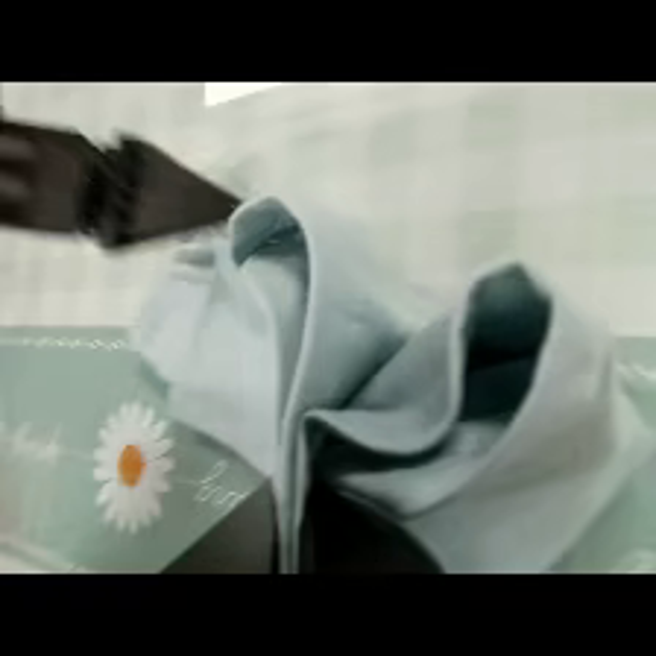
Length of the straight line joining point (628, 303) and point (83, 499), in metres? Roughly 0.524 m in a straight line.
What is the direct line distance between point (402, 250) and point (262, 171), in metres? roughly 0.167 m
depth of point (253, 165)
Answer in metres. Point (253, 165) sits about 0.577 m away.
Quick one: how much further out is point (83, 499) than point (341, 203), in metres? 0.165 m more distance.
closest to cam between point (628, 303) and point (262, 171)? Point (628, 303) is the nearer one.
